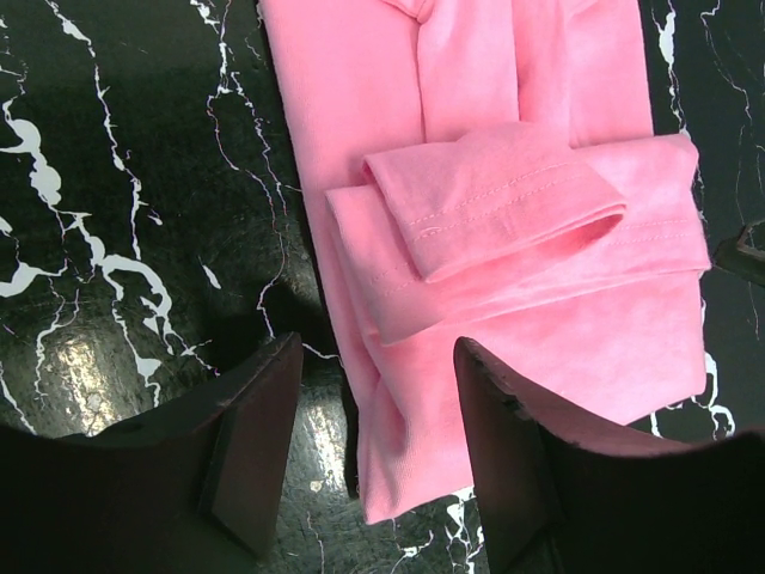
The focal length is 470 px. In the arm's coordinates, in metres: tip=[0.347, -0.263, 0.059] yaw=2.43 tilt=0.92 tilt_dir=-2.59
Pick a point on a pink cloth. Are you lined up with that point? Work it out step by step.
Pink cloth: pixel (497, 200)
Where the gripper would land if lowered vertically: (352, 342)
Gap right in the image ≈ 0.038 m
Gap up in the image ≈ 0.050 m
Image right, in the arm's axes = (cos(yaw), sin(yaw)) = (cos(2.43), sin(2.43)) = (-0.757, 0.653)
Image up, in the arm's axes = (-sin(yaw), cos(yaw)) = (-0.653, -0.757)
Move = gap right * image right + gap up * image up = 0.038 * (-0.757, 0.653) + 0.050 * (-0.653, -0.757) = (-0.061, -0.013) m
Target = tip + move = (0.347, -0.263) + (-0.061, -0.013) = (0.286, -0.276) m
Distance to move = sqrt((-0.061)^2 + (-0.013)^2) = 0.062 m
Lined up (within 0.02 m)? 0.062 >= 0.02, so no
